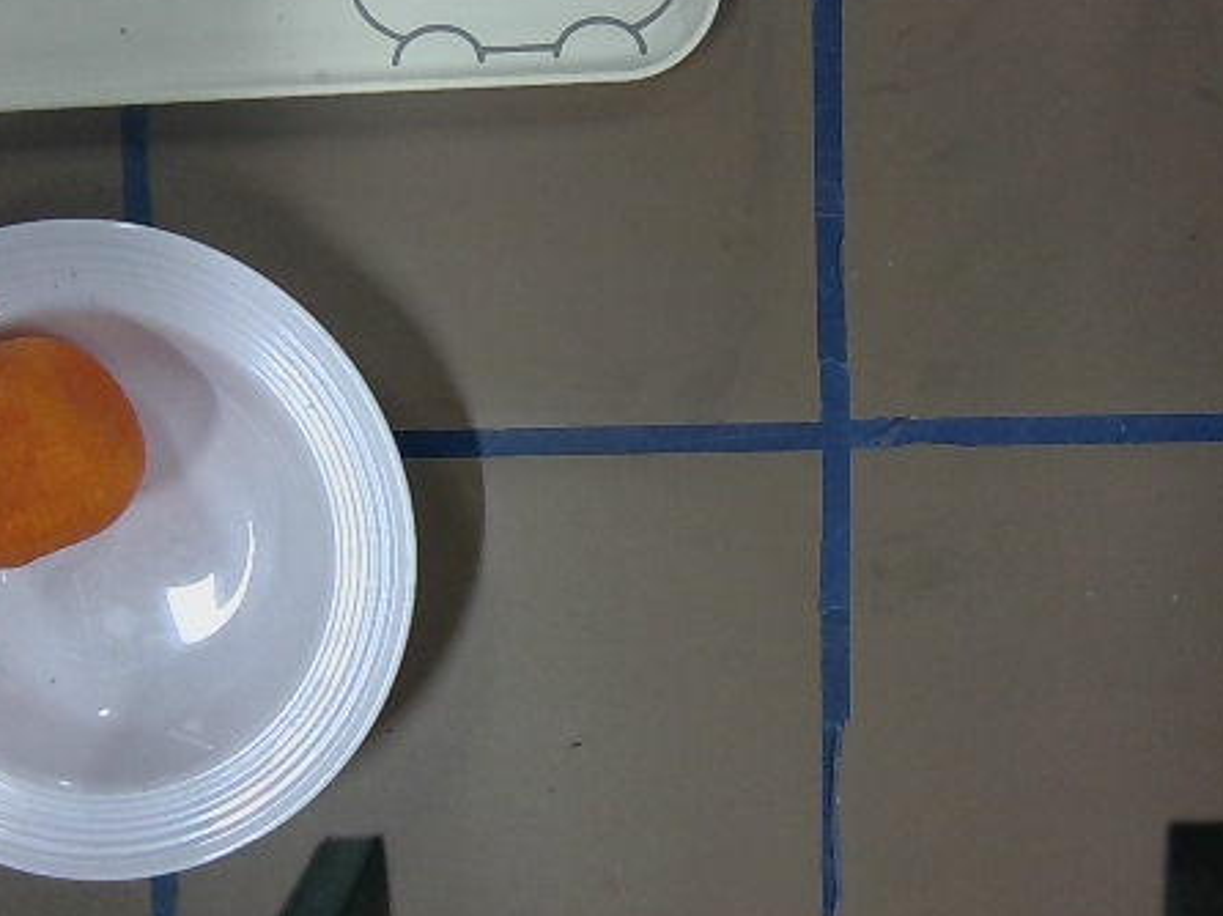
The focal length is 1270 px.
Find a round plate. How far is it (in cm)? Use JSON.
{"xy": [116, 706], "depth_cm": 44.7}
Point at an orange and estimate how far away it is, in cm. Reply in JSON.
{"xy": [15, 445], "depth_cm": 38.2}
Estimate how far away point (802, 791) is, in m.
0.454
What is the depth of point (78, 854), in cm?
43.5
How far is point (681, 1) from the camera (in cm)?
43.3
